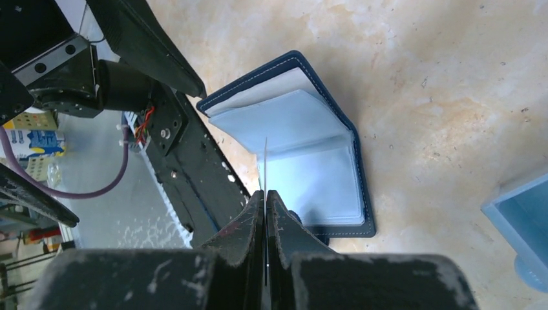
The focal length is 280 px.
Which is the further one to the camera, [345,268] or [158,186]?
[158,186]

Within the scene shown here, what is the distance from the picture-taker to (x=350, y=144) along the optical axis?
0.21 metres

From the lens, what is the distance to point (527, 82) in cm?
14.9

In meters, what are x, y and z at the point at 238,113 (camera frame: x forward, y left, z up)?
(0.207, 0.026, 0.032)

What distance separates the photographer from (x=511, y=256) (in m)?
0.16

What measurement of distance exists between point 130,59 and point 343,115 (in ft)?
0.48

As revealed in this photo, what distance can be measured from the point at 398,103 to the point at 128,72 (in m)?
0.32

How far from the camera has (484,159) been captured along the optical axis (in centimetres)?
16.3

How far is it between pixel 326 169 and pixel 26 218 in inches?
145.27

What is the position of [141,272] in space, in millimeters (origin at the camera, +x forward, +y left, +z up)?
(32, 15, -13)

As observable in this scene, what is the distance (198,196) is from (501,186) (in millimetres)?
285

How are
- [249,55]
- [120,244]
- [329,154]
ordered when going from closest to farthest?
[329,154] < [249,55] < [120,244]

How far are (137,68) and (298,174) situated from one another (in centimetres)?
14.4

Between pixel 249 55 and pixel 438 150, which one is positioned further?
pixel 249 55

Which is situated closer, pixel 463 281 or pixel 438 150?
pixel 463 281

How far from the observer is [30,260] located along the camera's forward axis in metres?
3.02

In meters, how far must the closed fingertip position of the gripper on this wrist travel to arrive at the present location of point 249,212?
0.04

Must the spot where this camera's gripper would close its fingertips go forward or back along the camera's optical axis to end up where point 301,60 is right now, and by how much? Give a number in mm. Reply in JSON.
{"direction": "forward", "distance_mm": 20}

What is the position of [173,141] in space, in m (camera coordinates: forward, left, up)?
(0.354, 0.128, 0.020)

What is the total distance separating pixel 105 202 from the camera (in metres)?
0.51

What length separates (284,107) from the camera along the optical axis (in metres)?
0.19

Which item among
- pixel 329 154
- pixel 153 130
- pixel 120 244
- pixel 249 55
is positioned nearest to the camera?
pixel 329 154

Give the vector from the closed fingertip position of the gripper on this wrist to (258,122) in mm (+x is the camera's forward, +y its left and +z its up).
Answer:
(64, 8, 47)

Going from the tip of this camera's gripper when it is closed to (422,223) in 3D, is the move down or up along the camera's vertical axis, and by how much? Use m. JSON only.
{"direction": "down", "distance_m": 0.024}

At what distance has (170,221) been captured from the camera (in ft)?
1.23

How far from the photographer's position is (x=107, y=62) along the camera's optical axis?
335 millimetres

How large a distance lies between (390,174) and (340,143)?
4.2 cm
